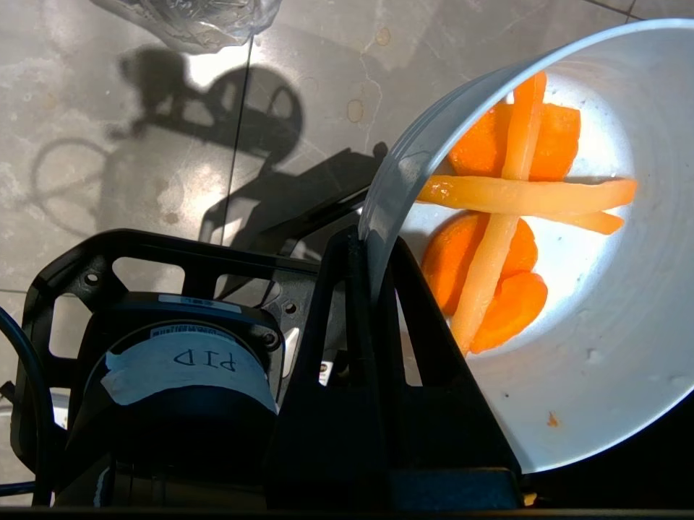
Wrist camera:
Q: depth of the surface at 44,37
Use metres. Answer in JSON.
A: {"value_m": 0.569}
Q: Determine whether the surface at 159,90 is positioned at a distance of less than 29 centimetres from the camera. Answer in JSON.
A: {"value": false}
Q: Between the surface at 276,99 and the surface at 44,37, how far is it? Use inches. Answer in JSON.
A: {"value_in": 11.8}
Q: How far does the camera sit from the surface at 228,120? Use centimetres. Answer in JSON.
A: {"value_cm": 66.9}
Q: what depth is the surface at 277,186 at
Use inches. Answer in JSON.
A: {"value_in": 28.5}
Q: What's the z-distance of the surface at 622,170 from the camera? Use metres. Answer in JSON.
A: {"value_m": 0.188}
